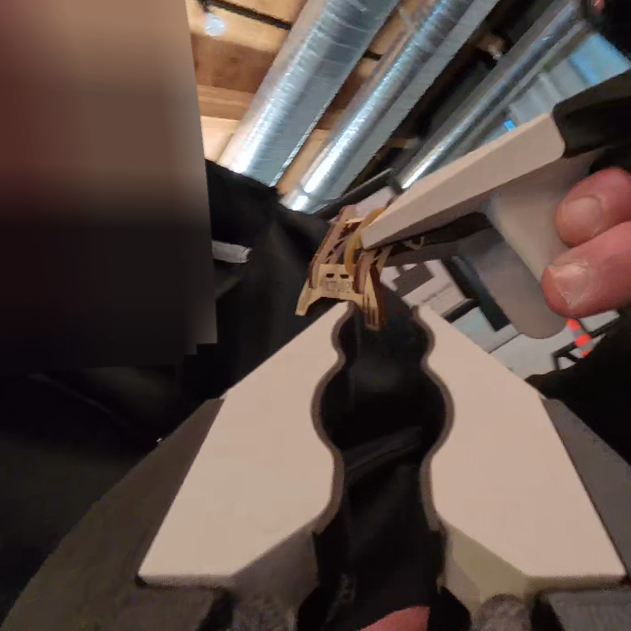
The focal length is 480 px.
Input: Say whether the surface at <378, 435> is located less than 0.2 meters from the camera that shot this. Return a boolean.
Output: false
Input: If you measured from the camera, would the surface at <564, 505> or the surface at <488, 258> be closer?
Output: surface at <564, 505>
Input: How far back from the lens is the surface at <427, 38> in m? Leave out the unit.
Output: 3.265
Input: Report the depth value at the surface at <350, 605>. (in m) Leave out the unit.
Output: 0.218
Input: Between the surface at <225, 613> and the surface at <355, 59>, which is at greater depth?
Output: surface at <355, 59>
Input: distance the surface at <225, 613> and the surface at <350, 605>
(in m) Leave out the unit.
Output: 0.189
